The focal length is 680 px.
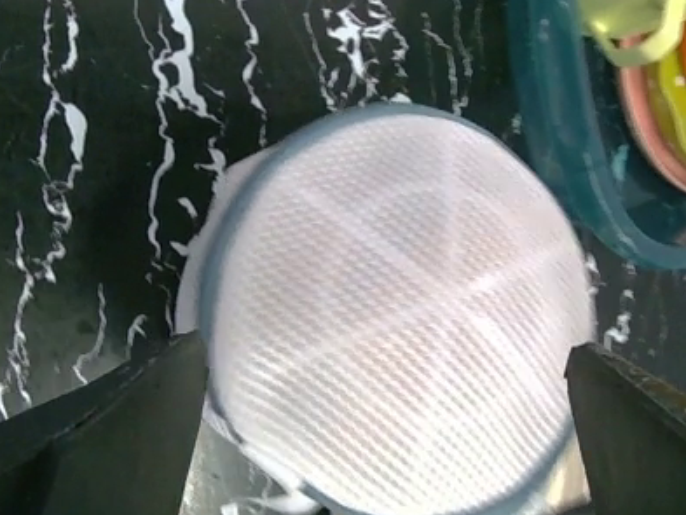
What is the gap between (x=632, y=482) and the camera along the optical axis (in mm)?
108

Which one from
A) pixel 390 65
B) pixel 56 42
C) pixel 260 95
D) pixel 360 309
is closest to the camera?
pixel 360 309

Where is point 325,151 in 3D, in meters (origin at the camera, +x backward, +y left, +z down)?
(-0.242, 0.006, -0.038)

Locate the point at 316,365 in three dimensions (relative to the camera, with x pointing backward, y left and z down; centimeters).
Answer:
(-23.0, 0.8, 3.6)

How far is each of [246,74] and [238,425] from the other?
8.47 inches

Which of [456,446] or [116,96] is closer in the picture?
[456,446]

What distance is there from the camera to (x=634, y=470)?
10.8 centimetres

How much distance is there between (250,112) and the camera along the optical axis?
0.374 m

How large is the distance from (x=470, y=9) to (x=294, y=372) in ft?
0.999

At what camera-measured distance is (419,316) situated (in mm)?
243

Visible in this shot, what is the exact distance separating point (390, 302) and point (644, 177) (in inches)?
13.74

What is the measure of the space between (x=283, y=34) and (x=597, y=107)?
0.242m

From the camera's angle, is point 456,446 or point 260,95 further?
point 260,95

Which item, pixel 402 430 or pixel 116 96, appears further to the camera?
pixel 116 96

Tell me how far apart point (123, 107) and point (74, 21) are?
0.045m

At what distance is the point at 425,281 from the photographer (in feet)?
0.803

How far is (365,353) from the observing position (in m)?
0.236

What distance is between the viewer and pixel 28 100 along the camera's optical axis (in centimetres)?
32.8

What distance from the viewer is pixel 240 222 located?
0.231 m

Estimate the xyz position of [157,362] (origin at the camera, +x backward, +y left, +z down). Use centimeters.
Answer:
(-12.2, 3.2, 1.8)

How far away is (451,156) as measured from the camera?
0.260 metres

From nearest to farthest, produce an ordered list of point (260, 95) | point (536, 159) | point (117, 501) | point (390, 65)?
point (117, 501)
point (260, 95)
point (390, 65)
point (536, 159)

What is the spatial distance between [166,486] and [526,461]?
17.5 cm
